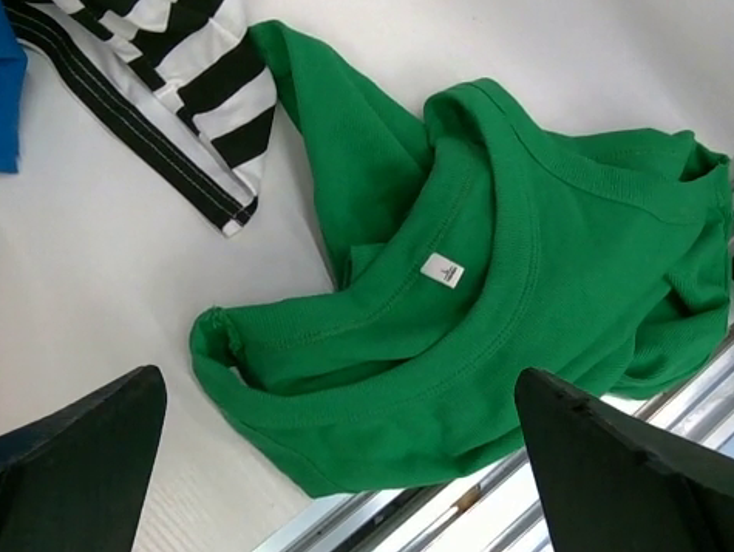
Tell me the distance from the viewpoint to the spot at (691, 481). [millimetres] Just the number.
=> 81
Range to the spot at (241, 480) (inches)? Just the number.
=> 12
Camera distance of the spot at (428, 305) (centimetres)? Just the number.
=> 29
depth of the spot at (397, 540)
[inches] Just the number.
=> 13
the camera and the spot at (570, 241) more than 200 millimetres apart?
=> yes
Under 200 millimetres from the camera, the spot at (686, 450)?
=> yes
